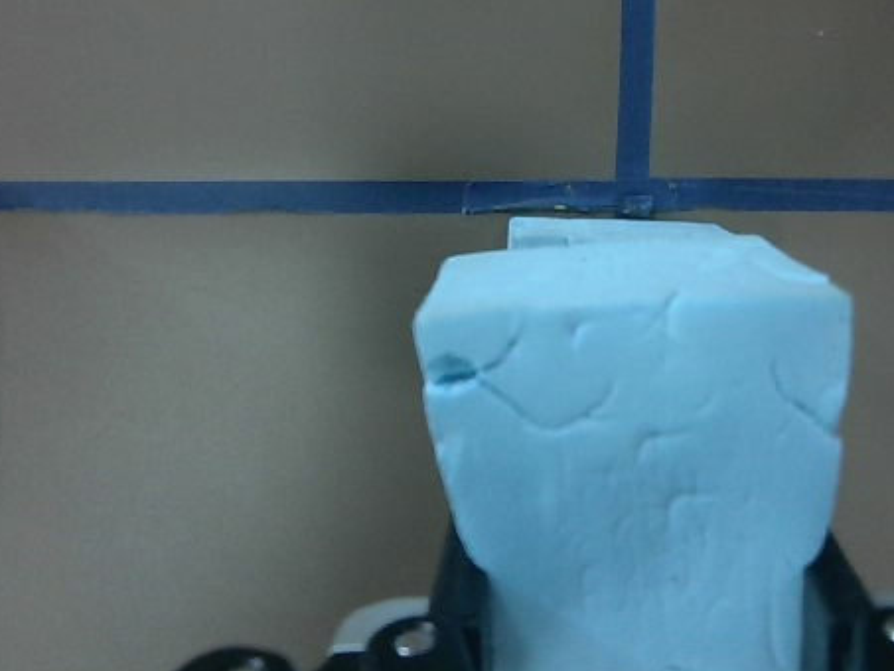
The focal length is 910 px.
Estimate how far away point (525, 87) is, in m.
0.261
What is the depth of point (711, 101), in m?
0.262
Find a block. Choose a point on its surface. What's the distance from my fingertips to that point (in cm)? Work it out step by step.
Where the fingertips would meet: pixel (630, 548), depth ≈ 16.0 cm
Block: pixel (636, 383), depth ≈ 13.5 cm
Ahead = object depth − fingertip depth = 13.5 − 16.0 = -2.5 cm
Right of the fingertips ≈ -0.1 cm
Down from the fingertips ≈ -3.4 cm
Total distance = √(ahead² + right² + down²) = √((-2.5)² + (-0.1)² + (-3.4)²) = 4.2 cm
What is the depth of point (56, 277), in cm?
26.2
